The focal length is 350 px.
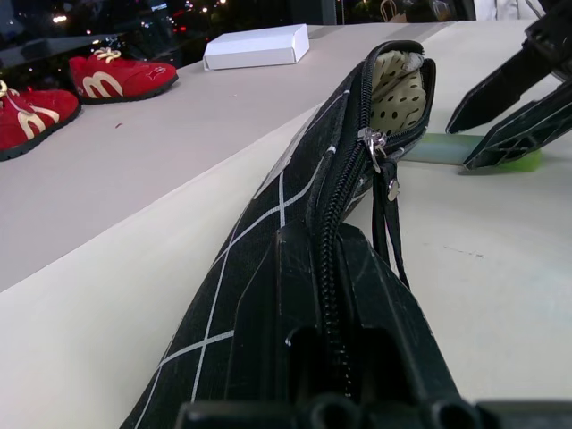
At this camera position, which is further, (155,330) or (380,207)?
(155,330)

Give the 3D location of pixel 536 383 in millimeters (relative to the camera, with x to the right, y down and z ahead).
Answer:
(96, 66, 132)

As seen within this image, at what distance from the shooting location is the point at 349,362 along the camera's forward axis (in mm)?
64

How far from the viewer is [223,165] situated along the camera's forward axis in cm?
31.1

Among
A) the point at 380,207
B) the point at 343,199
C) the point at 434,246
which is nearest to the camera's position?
the point at 343,199

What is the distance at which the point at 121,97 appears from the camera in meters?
0.534

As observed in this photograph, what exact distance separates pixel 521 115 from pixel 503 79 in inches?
2.10

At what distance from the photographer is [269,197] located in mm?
141

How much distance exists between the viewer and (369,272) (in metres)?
0.070

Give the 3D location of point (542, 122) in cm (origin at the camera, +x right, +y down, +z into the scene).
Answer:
(14.4, -5.0, 19.4)

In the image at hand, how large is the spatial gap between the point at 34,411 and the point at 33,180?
0.282m

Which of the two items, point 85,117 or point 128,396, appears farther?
point 85,117

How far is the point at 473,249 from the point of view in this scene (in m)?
0.190

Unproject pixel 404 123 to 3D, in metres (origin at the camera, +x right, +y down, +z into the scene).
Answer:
(0.050, -0.037, 0.146)

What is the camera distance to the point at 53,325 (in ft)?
0.625

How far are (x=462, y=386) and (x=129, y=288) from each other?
17.7cm

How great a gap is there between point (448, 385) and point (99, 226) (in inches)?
10.49

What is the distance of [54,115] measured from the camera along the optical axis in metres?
0.478

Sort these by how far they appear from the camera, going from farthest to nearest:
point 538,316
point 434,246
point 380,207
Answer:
point 434,246, point 538,316, point 380,207

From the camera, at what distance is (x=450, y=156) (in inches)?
9.68

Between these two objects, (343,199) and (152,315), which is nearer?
(343,199)

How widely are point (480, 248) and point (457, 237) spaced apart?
0.014 meters
